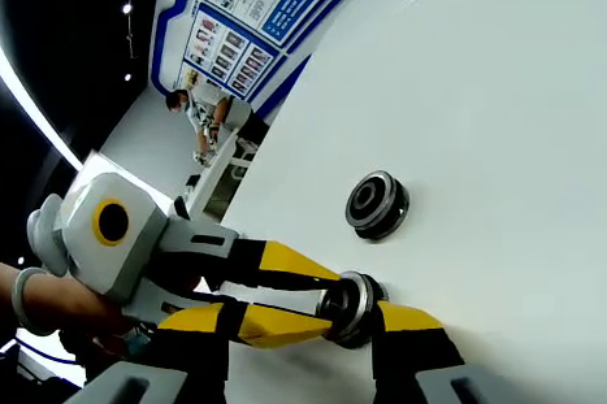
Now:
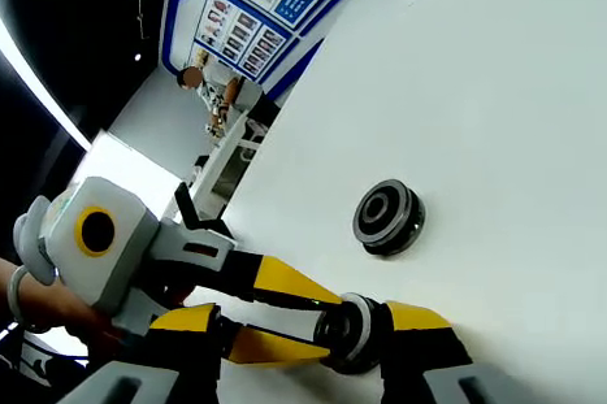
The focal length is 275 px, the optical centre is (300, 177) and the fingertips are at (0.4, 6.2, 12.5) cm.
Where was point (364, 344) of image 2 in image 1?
[361, 316]
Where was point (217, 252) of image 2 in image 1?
[224, 241]
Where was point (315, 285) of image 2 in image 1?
[315, 264]
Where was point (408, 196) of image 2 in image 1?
[393, 184]
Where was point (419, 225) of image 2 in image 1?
[403, 210]
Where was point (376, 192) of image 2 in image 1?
[365, 183]
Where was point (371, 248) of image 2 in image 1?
[361, 232]
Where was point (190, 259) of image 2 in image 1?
[198, 249]
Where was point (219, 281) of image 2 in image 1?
[226, 267]
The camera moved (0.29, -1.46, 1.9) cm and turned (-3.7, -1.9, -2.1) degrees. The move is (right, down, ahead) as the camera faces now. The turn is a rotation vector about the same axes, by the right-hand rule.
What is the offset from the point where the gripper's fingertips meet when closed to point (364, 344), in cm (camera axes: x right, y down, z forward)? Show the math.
Same point in image 1: (361, 316)
Lens distortion: too large to triangulate
Depth ~ 10.5 cm
Right of the camera ~ 2.9 cm
Down from the camera ~ 7.5 cm
Offset = (right, down, depth) - fingertips = (2.9, 7.5, 10.5) - (0.4, 6.2, 12.5) = (2.5, 1.3, -2.0) cm
Between the fingers? maybe
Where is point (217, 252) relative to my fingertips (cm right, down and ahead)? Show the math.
Same point in image 1: (224, 241)
Lens distortion: small
Without the rotation = (224, 241) rotated by (3.7, 1.9, 2.1) degrees = (233, 219)
Disparity in y = 219 - 252 = -33 px
Pixels from centre = 219 - 177 = 42 px
Depth = (focal length * move down - pixels from centre * move ahead) / disparity = (275 * (-1.46) - 42 * 1.9) / (-33) = (-401.5 - 79.8) / (-33) = -481.3 / (-33) = 14.6 cm
Right of the camera ~ -4.6 cm
Down from the camera ~ 4.2 cm
Offset = (right, down, depth) - fingertips = (-4.6, 4.2, 14.6) - (0.4, 6.2, 12.5) = (-5.0, -2.0, 2.1) cm
Between the fingers? no
